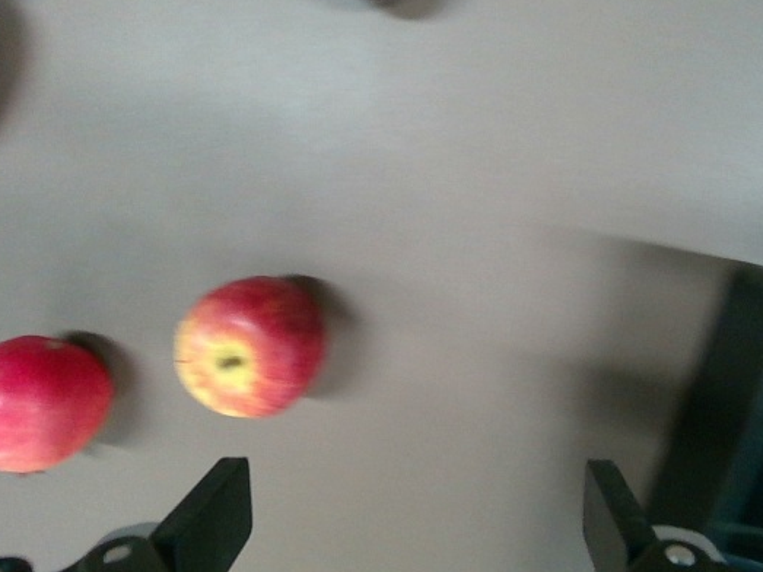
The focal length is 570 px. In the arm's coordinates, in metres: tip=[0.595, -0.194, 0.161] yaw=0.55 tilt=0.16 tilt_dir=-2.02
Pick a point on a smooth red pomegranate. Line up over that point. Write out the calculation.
Smooth red pomegranate: at (41, 402)
Where the gripper would land: (473, 334)
Gap right in the picture ≈ -0.236 m
Gap up in the picture ≈ -0.030 m
Picture right, in the arm's axes = (cos(yaw), sin(yaw)) = (cos(0.55), sin(0.55)) = (0.853, 0.523)
Picture up, in the arm's axes = (-sin(yaw), cos(yaw)) = (-0.523, 0.853)
Move = gap right * picture right + gap up * picture up = -0.236 * (0.853, 0.523) + (-0.030) * (-0.523, 0.853) = (-0.186, -0.149) m
New position = tip + move = (0.595, -0.194) + (-0.186, -0.149) = (0.409, -0.343) m
Length of the move = sqrt((-0.186)^2 + (-0.149)^2) = 0.238 m
Lined up before moving (within 0.02 m)? 0.238 >= 0.02, so no
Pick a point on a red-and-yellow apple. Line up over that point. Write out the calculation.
Red-and-yellow apple: at (251, 348)
Where the gripper would land: (473, 334)
Gap right in the picture ≈ -0.103 m
Gap up in the picture ≈ 0.008 m (as if seen from straight overhead; perspective puts the point's pixel below the landing spot)
Picture right, in the arm's axes = (cos(yaw), sin(yaw)) = (cos(0.55), sin(0.55)) = (0.853, 0.523)
Picture up, in the arm's axes = (-sin(yaw), cos(yaw)) = (-0.523, 0.853)
Move = gap right * picture right + gap up * picture up = -0.103 * (0.853, 0.523) + 0.008 * (-0.523, 0.853) = (-0.092, -0.047) m
New position = tip + move = (0.595, -0.194) + (-0.092, -0.047) = (0.503, -0.241) m
Length of the move = sqrt((-0.092)^2 + (-0.047)^2) = 0.103 m
Lined up before moving (within 0.02 m)? 0.103 >= 0.02, so no
